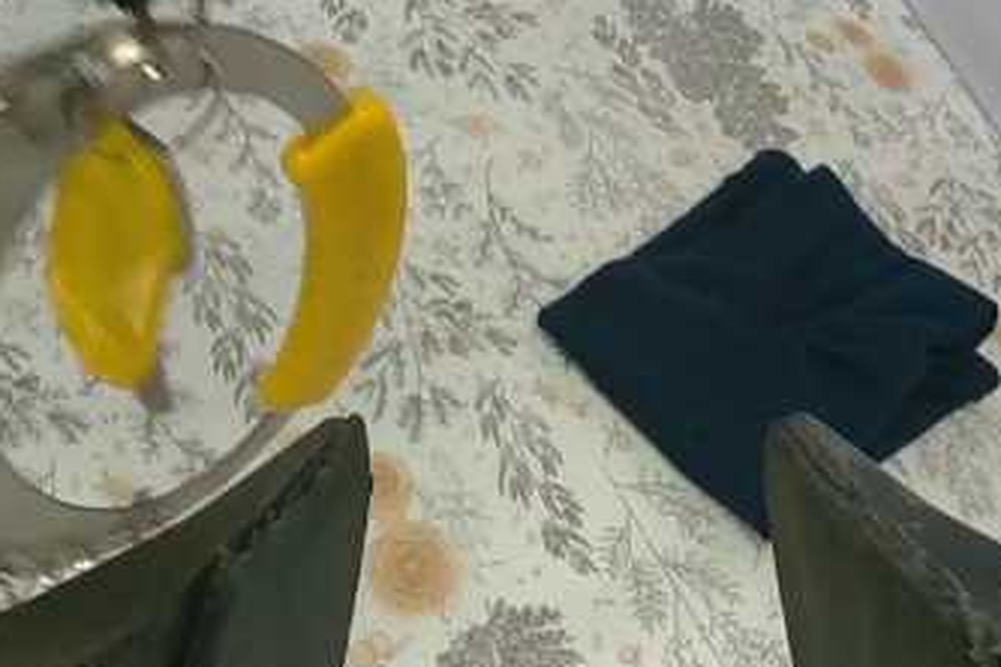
Query: The yellow tag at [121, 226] is where the cloth at [768, 310] needs to go. Does it have to move closer to the camera or farther from the camera?
Result: closer
Query: If the fingers spread to 3 centimeters, is the yellow tag narrow enough for them?
Result: yes
Query: one word, left or right: which side of the yellow tag is the cloth at [768, 310] on in the picture?
Result: right
